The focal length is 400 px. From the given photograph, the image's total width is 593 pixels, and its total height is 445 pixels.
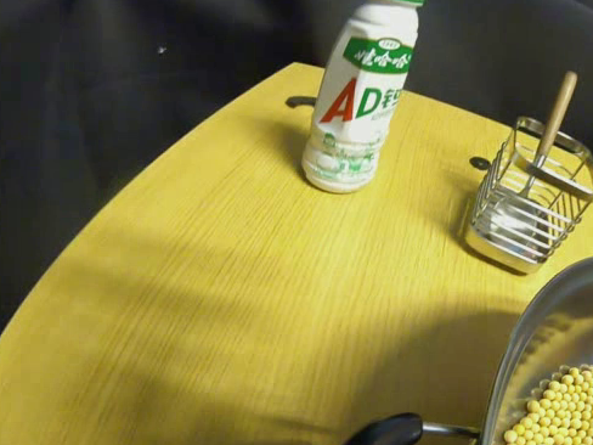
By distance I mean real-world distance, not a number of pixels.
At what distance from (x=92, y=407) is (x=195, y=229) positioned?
0.488 feet

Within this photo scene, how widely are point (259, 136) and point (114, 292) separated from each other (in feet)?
0.729

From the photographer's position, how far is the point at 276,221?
28.3 cm

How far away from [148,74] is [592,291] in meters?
0.723

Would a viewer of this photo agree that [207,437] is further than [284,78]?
No

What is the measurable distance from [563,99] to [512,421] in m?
0.302

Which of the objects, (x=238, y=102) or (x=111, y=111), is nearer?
(x=238, y=102)

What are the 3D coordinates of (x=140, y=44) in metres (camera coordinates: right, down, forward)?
(-0.296, -0.352, 0.578)

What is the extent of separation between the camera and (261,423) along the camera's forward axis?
0.553 ft

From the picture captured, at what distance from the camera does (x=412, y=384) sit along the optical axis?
19.0 centimetres

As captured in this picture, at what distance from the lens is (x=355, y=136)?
27.8cm

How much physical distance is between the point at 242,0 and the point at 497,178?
1.698 ft

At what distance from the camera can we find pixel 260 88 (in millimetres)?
477

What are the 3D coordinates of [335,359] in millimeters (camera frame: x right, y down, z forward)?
(19, 85, 201)

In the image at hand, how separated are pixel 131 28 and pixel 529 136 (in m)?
0.639

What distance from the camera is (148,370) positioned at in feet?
0.602

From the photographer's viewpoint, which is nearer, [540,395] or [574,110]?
[540,395]

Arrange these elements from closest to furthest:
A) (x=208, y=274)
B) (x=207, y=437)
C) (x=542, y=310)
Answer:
(x=542, y=310), (x=207, y=437), (x=208, y=274)

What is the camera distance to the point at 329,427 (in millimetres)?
169

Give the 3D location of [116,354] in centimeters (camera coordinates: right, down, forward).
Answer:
(-10.4, 7.4, 18.7)

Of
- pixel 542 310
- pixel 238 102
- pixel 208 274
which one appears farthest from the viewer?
pixel 238 102

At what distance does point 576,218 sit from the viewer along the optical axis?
22.7 cm

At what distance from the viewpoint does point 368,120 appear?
0.885 feet
